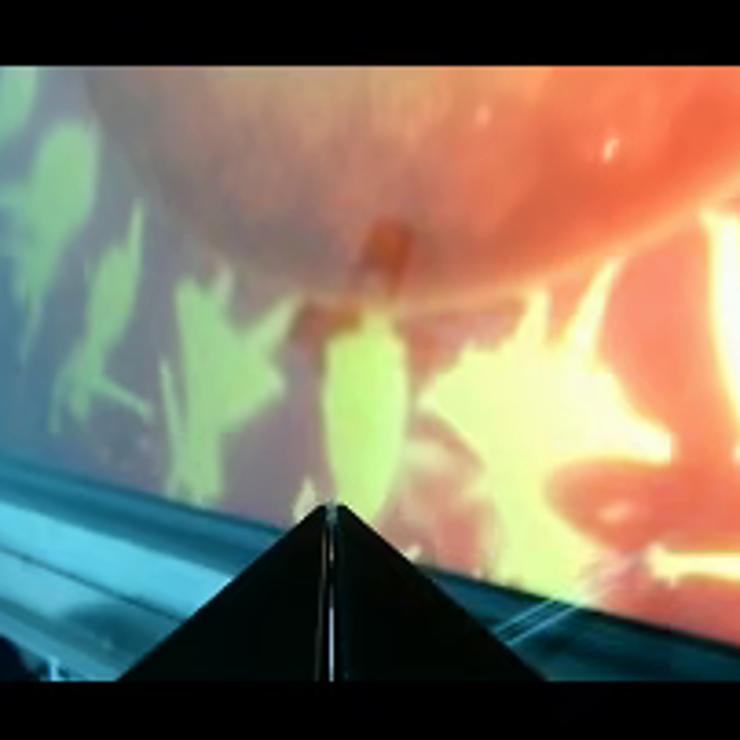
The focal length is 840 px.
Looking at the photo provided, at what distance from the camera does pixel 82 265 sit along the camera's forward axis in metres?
0.57

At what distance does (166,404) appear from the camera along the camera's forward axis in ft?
1.74

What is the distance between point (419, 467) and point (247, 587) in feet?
0.94

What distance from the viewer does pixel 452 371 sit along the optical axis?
1.282 feet

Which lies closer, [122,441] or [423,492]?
[423,492]

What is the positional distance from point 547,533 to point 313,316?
6.52 inches

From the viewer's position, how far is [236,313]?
484mm

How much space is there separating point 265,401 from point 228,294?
0.07m

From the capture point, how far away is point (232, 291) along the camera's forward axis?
0.48 metres

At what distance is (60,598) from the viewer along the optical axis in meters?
0.62

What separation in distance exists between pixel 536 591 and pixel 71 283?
0.39 metres

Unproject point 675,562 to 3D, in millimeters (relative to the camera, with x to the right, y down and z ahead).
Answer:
(119, 75, 331)

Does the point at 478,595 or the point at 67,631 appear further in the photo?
the point at 67,631

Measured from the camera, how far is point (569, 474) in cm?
35.7

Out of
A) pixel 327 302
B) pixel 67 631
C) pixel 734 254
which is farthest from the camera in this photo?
pixel 67 631

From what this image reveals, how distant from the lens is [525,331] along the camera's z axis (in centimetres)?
36.5

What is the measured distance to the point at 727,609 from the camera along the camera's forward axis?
319 millimetres

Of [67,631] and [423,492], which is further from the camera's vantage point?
[67,631]

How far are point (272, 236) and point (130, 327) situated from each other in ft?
0.46

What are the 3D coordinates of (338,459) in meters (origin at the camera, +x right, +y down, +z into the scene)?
(-0.016, 0.047, 0.440)

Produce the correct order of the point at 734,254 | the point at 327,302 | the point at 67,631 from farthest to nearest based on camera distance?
the point at 67,631, the point at 327,302, the point at 734,254

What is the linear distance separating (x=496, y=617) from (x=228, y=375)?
207 millimetres

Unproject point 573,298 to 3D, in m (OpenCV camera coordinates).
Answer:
(0.083, -0.029, 0.350)
